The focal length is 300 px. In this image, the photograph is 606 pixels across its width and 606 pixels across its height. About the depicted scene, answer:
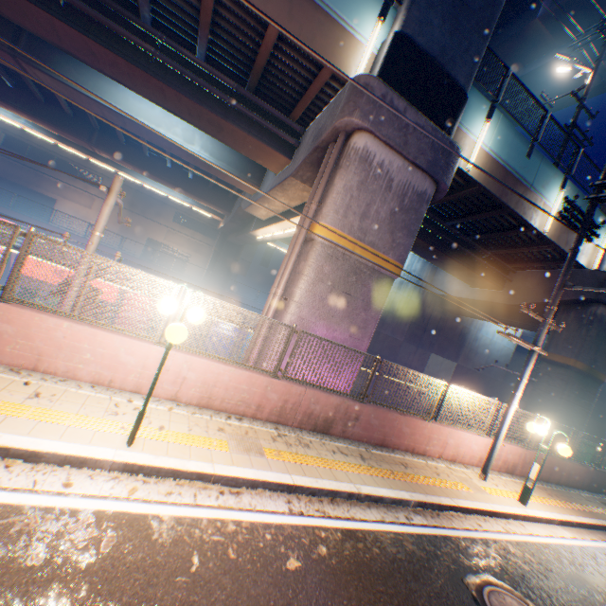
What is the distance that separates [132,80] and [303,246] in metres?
8.75

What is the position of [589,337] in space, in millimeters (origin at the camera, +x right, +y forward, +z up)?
(13124, 13883, -1584)

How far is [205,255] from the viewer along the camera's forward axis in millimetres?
47469

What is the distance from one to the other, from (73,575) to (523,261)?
19964 millimetres

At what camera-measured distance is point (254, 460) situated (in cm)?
521

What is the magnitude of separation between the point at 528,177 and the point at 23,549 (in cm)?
1636

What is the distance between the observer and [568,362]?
13.9 m

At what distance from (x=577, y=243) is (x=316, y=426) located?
918 centimetres

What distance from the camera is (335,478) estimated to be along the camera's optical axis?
18.7 ft

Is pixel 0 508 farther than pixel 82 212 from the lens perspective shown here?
No

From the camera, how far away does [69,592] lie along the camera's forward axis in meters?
2.59

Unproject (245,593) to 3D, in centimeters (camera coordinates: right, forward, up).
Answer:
(-60, 317, -304)

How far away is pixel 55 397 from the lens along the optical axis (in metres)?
4.75

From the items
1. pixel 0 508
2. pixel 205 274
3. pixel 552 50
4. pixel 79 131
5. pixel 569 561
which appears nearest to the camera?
pixel 0 508

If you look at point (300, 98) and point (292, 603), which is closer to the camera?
point (292, 603)

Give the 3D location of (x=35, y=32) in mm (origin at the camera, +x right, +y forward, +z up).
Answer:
(-8918, 10102, 9012)

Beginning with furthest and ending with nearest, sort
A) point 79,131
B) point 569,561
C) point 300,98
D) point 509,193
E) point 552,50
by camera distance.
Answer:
point 79,131
point 552,50
point 509,193
point 300,98
point 569,561

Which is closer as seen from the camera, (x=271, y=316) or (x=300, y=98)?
(x=271, y=316)

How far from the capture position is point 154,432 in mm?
4879

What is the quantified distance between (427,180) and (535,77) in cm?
2127

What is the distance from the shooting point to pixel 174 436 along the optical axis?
5.00 metres

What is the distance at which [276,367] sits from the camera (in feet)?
22.0

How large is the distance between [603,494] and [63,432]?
19623 millimetres
